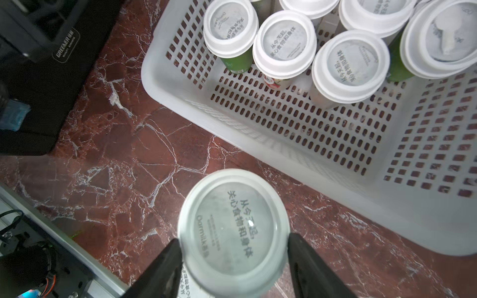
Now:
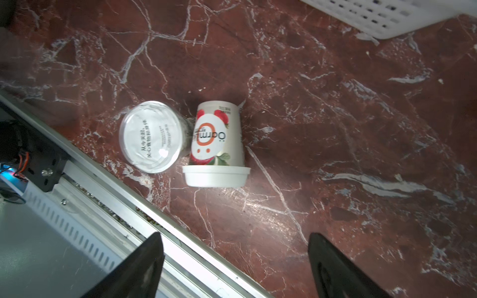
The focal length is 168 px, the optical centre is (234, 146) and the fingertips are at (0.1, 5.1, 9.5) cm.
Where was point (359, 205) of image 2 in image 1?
out of view
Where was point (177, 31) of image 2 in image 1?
[199, 166]
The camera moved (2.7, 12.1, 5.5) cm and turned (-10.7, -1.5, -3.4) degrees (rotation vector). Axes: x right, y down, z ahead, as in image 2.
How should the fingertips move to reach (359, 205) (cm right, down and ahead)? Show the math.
In image 1: out of view, so can't triangulate
Estimated depth ≈ 19.3 cm
Right of the camera ≈ 14.4 cm
Down from the camera ≈ 6.4 cm
Offset = (right, down, depth) − fingertips = (14.4, 6.4, 19.3) − (0.1, 5.1, 9.5) = (14.3, 1.3, 9.8) cm
Is that point where the fingertips would close? no
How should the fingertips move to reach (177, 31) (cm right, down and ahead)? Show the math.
In image 1: (199, 166)
Lens distortion: small, but non-square pixels can throw off triangulation
Estimated depth ≈ 22.8 cm
Right of the camera ≈ -7.7 cm
Down from the camera ≈ -14.6 cm
Offset = (right, down, depth) − fingertips = (-7.7, -14.6, 22.8) − (0.1, 5.1, 9.5) = (-7.8, -19.7, 13.3) cm
Is that point where the fingertips would close? no
